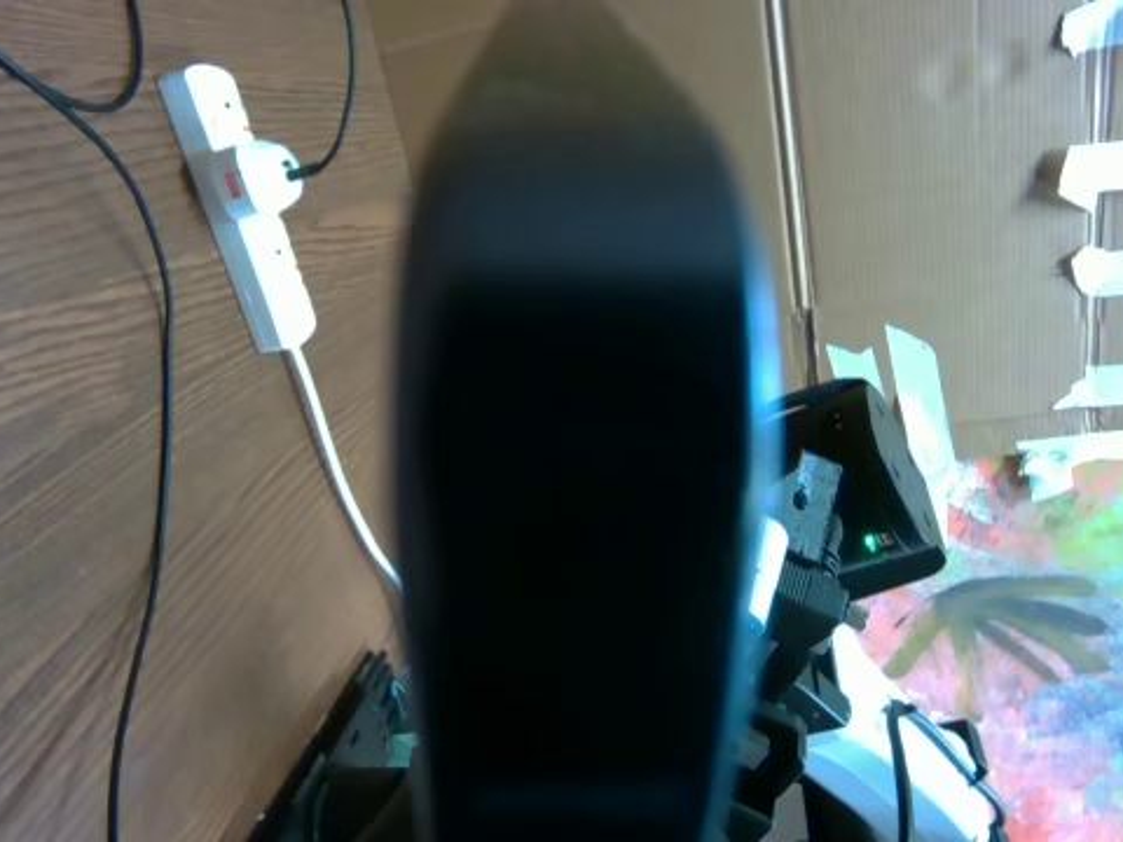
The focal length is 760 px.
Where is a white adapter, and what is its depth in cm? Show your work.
Position in the image: (246, 190)
Edge pixels: (206, 67), (308, 339)
Size in the image = sqrt((308 - 206)^2 + (339 - 67)^2) = 290 px
True size ≈ 20.4 cm
Depth = focal length * true size / size in the image = 760 * 20.4 / 290 = 53.5 cm
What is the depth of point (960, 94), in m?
0.800
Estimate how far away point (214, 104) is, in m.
0.533
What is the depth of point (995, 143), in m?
0.811
